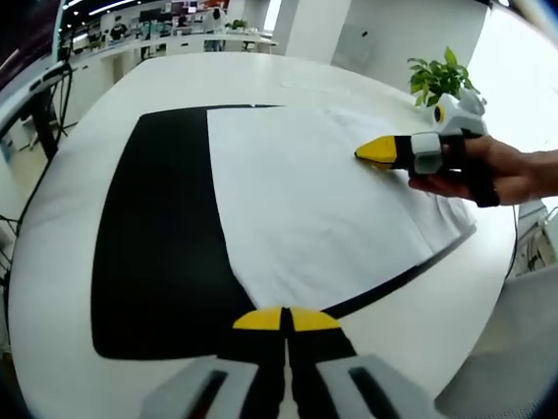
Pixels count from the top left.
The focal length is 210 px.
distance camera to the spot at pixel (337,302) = 0.13 meters
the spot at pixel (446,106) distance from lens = 0.16 meters
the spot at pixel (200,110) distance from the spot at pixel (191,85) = 0.16 meters
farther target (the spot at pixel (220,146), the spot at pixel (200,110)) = The spot at pixel (200,110)
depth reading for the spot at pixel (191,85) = 0.36 meters
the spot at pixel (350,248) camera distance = 0.16 meters
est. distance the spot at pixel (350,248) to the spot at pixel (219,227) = 0.10 meters
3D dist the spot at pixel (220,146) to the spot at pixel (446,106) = 0.28 meters
